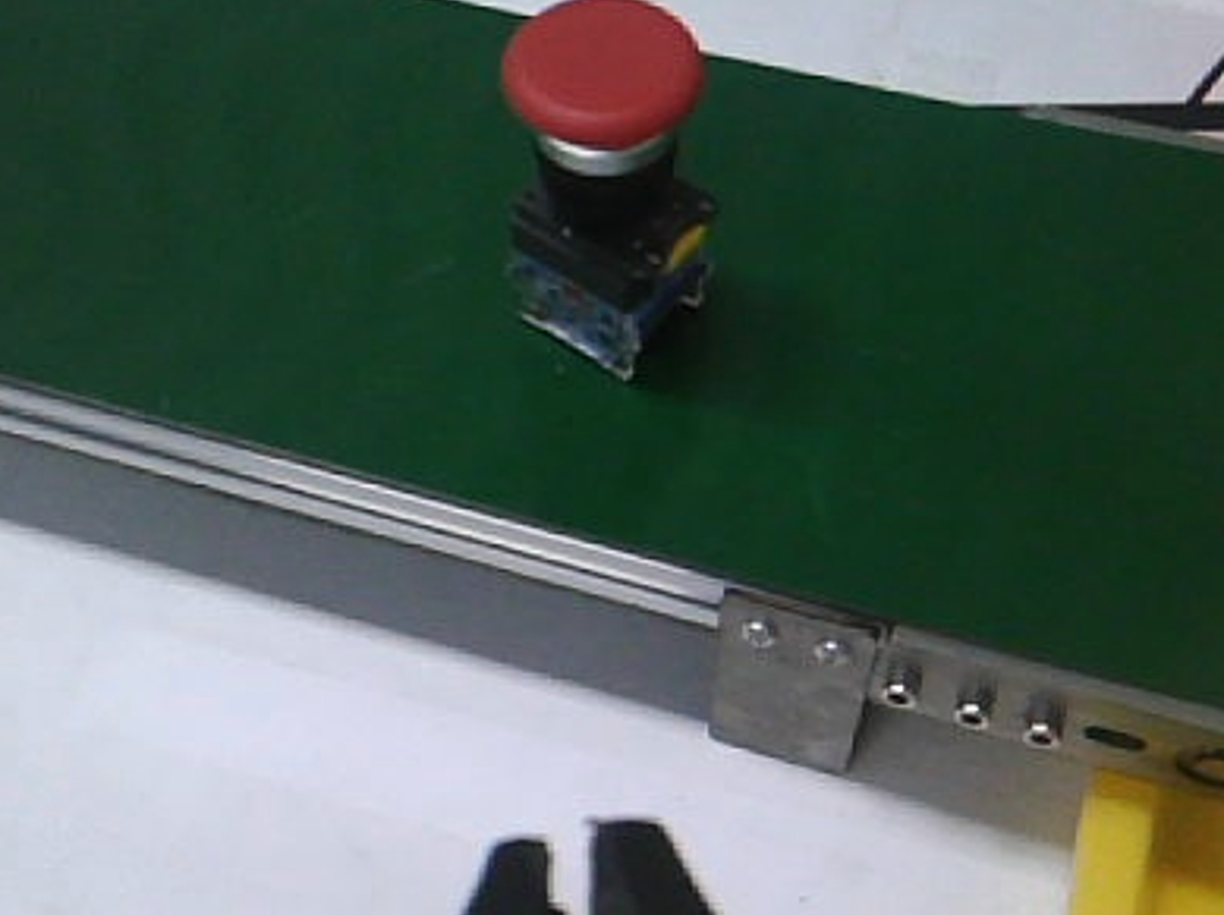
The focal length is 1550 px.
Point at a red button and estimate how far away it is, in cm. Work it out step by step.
Position in the image: (605, 70)
Opposite edges: (505, 72), (703, 72)
Size in the image = 703 - 505 = 198 px
Physical size: about 3.8 cm
Distance = focal length * physical size / size in the image = 1550 * 3.8 / 198 = 29.7 cm
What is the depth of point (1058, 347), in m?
0.344
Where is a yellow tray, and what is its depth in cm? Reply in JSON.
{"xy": [1197, 910], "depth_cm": 34.6}
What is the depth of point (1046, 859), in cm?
35.6
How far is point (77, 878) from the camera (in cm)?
36.1
